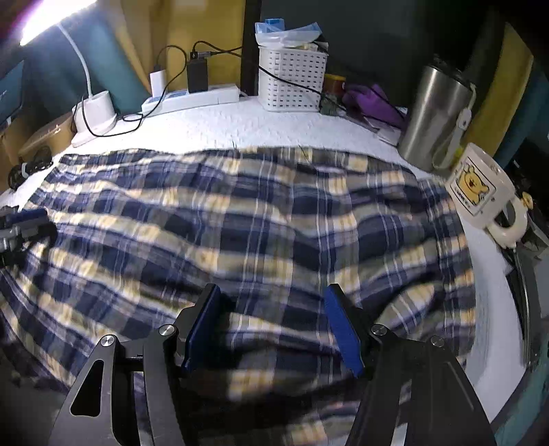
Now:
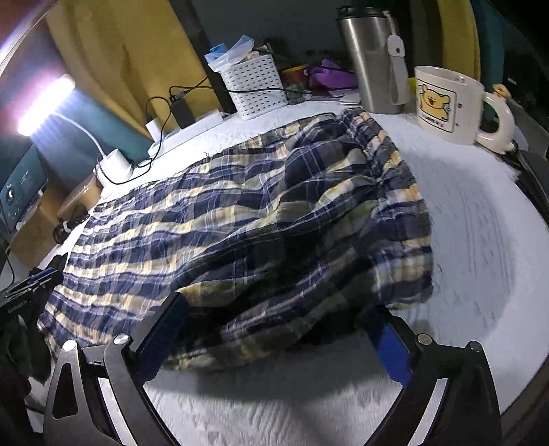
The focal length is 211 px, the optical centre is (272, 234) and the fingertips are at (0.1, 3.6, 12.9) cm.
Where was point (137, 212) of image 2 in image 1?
[119, 190]
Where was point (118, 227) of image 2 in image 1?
[89, 200]
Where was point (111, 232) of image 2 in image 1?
[77, 202]
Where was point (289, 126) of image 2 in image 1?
[355, 158]
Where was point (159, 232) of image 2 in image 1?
[166, 251]
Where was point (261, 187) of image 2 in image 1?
[316, 235]
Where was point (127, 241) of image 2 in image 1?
[100, 230]
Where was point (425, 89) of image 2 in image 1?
[471, 171]
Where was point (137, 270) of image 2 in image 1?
[113, 284]
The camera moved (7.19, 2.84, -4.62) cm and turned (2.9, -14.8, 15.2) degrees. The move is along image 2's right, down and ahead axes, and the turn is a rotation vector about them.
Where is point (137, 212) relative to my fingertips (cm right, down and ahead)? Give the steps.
Same point in image 1: (119, 190)
Lens distortion: noticeable, but triangulation still works here
With the camera's turn undone = (119, 190) rotated by (-2.9, 14.8, -15.2) degrees = (187, 235)
Shift in x = 187 − 137 = 50 px
Pixels from centre = 187 − 272 = -85 px
Depth = (focal length × move right − pixels from centre × move ahead) ÷ shift = (211 × 7.19 − (-85) × (-4.62)) ÷ 50 = (1517.09 − 392.7) ÷ 50 = 1124.39 ÷ 50 = 22.5 cm
Right of the camera ≈ -17.0 cm
Down from the camera ≈ -2.8 cm
From the fingertips = (right, down, depth) − fingertips = (-17.0, -2.8, 22.5) − (0.1, 3.6, 12.9) = (-17.1, -6.4, 9.6) cm
Between the fingers? no
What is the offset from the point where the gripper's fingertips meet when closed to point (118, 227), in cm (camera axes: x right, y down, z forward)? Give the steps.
Same point in image 1: (89, 200)
Lens distortion: too large to triangulate
Depth ≈ 23.6 cm
Right of the camera ≈ -21.3 cm
Down from the camera ≈ -1.0 cm
From the fingertips = (right, down, depth) − fingertips = (-21.3, -1.0, 23.6) − (0.1, 3.6, 12.9) = (-21.4, -4.6, 10.7) cm
Between the fingers? no
